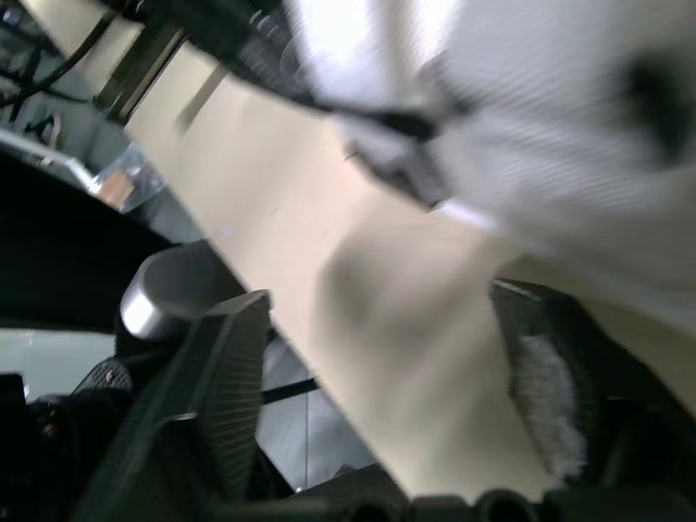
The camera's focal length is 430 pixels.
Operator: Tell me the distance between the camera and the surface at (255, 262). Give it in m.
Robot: 0.155 m.
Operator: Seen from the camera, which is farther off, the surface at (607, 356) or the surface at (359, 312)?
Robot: The surface at (359, 312).
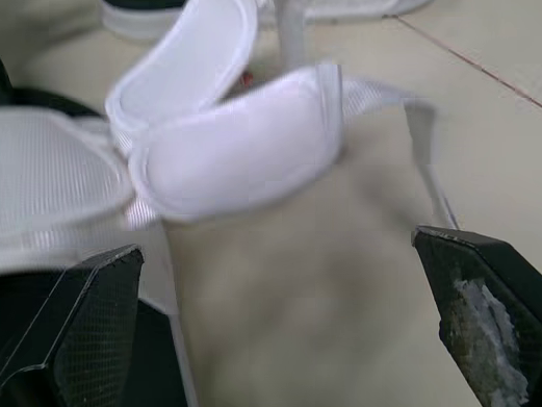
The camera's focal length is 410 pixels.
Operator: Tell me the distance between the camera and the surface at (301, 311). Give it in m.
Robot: 0.170 m.
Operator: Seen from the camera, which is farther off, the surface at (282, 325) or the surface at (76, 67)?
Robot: The surface at (76, 67).
